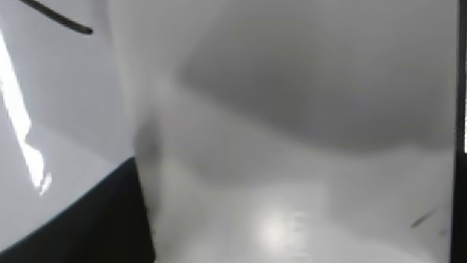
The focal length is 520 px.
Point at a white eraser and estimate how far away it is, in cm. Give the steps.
Pixel: (291, 55)
Opposite edges: (135, 128), (453, 128)
Size in pixels = 453 - 135 = 318 px
Physical size ≈ 5.9 cm
Depth = focal length * physical size / size in pixels = 520 * 5.9 / 318 = 9.6 cm
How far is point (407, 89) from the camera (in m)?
0.093
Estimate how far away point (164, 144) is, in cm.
9.7
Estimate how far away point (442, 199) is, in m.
0.101
